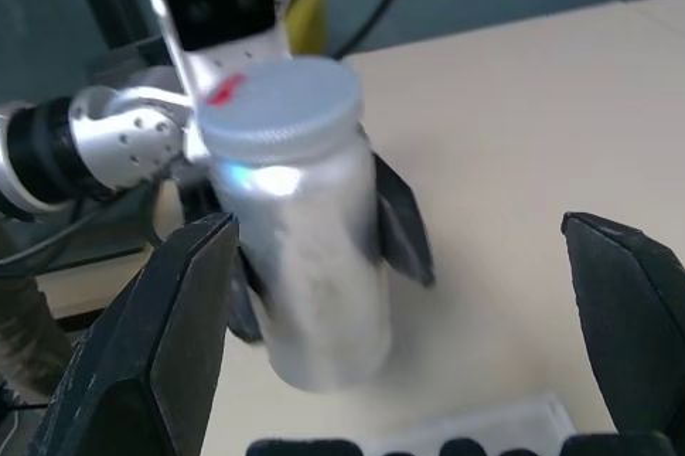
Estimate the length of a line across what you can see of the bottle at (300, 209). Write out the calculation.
True size ≈ 12.2 cm
Opposite edges: (271, 63), (336, 388)
Size in pixels = √((336 − 271)² + (388 − 63)²) = 331 px
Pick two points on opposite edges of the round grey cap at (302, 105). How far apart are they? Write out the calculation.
True size ≈ 4.9 cm
Opposite edges: (201, 130), (361, 92)
Size in pixels = √((361 − 201)² + (130 − 92)²) = 164 px
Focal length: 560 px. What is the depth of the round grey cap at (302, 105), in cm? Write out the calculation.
Distance from the camera = focal length × true size ÷ size in pixels = 560 × 4.9 ÷ 164 = 16.7 cm
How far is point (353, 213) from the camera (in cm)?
17.6
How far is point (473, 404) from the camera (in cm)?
27.7
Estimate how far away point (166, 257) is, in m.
0.102
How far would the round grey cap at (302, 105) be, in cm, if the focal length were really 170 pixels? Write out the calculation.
Distance from the camera = focal length × true size ÷ size in pixels = 170 × 4.9 ÷ 164 = 5.1 cm
